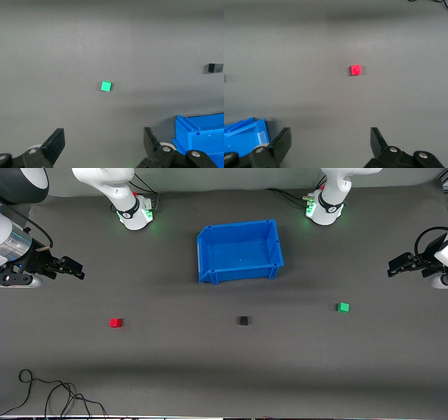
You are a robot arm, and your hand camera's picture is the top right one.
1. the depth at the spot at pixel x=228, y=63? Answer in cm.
57.5 centimetres
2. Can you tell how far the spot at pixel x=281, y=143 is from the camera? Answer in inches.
4.9 inches
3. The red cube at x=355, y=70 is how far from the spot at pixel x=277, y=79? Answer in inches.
13.2 inches
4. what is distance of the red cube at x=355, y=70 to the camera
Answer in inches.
21.5 inches
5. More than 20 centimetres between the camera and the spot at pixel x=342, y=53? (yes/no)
yes
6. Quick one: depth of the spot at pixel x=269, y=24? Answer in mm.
548 millimetres
